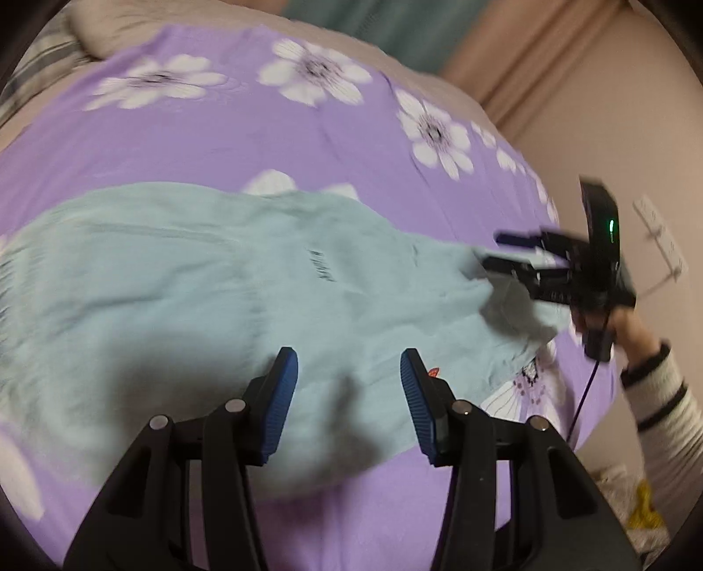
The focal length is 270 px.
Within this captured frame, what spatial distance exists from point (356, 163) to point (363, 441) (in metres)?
0.314

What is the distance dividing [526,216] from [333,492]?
714 millimetres

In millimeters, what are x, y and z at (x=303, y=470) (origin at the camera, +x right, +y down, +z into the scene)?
(-26, 96, 117)

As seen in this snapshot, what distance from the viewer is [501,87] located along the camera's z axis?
1005 millimetres

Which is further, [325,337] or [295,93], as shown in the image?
[295,93]

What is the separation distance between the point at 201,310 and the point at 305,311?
70 mm

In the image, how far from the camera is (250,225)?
16.7 cm

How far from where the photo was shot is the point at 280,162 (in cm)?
26.3

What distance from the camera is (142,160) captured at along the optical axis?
7.10 inches

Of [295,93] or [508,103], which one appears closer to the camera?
[295,93]

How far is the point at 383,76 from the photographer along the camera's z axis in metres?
0.471

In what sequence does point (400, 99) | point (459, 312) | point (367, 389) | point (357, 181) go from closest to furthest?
point (367, 389), point (459, 312), point (357, 181), point (400, 99)

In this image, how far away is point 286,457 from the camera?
0.391 ft

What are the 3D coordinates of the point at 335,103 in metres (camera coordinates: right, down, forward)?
(-0.029, -0.329, 0.403)

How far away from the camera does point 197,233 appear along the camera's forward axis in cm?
13.6

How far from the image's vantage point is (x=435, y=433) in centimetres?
6.8

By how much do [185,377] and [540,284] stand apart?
0.270m
